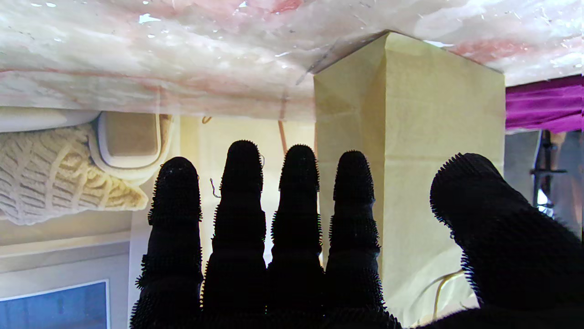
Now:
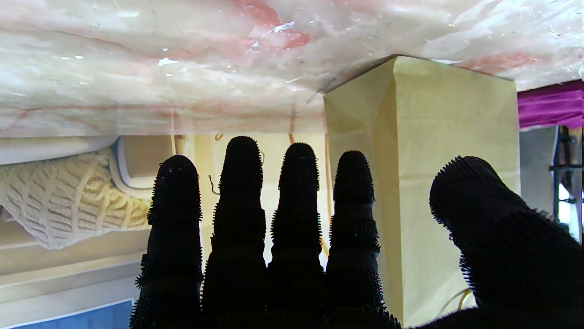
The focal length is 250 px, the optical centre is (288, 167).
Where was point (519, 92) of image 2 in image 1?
[508, 87]
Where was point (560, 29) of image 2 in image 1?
[551, 13]
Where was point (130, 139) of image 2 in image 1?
[112, 114]
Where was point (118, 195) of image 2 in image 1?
[96, 174]
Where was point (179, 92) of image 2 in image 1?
[162, 59]
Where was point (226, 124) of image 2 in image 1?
[213, 105]
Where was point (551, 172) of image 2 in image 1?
[531, 175]
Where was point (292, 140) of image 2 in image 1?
[281, 129]
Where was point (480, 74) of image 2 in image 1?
[471, 62]
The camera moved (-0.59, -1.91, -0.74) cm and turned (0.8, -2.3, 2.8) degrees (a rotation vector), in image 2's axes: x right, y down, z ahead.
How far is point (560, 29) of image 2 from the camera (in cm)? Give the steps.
Match in image 1: (551, 13)
Lens distortion: too large to triangulate
Estimated depth ≈ 18.6 cm
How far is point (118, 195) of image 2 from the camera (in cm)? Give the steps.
Match in image 1: (96, 174)
Lens distortion: small
With the camera's turn undone = (96, 174) rotated by (-0.8, 2.3, -2.8) degrees = (112, 186)
Disparity in y = 186 - 195 = -9 px, too small to triangulate
Estimated depth ≈ 47.7 cm
